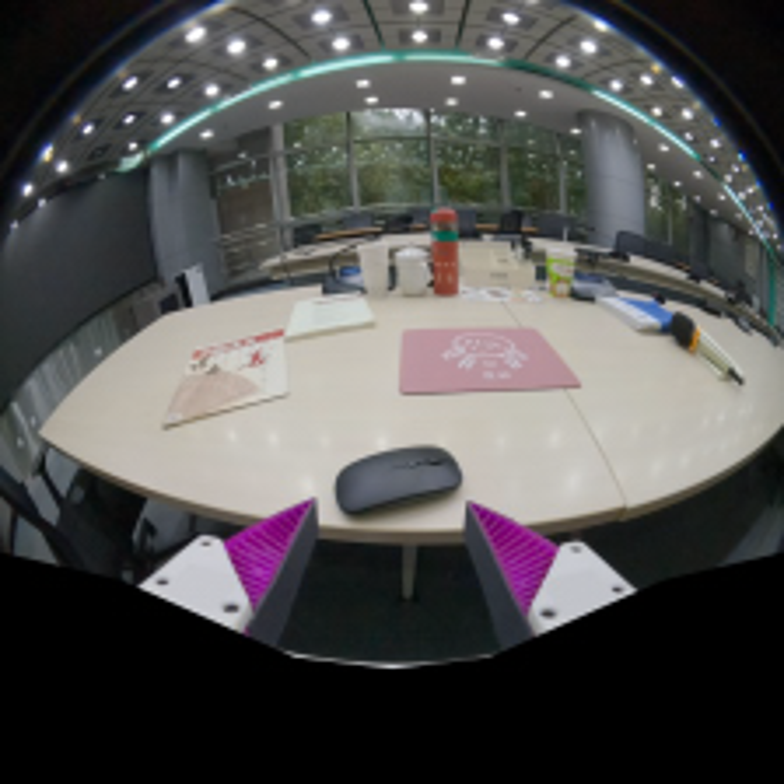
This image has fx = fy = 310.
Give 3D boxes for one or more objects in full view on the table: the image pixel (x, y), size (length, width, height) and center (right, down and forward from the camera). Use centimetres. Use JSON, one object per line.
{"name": "black computer mouse", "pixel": [393, 477], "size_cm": [10.6, 5.3, 2.1], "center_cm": [0.6, 7.9, 26.1]}

